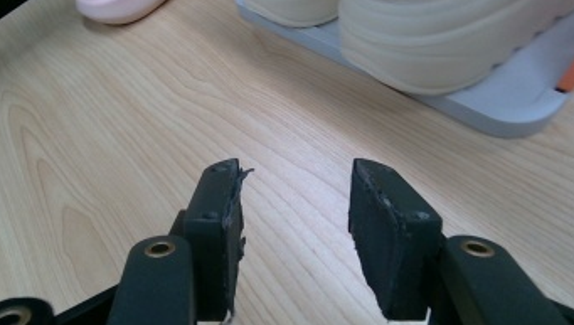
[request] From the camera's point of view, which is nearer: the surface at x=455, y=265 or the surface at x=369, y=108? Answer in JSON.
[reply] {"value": "surface at x=455, y=265"}
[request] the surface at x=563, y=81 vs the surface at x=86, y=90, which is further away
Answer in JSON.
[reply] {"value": "surface at x=86, y=90"}
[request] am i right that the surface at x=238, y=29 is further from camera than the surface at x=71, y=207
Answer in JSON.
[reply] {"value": true}
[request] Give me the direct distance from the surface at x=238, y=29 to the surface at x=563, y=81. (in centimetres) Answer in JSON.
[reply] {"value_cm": 21.4}
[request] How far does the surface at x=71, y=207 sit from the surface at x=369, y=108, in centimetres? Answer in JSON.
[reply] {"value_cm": 20.0}
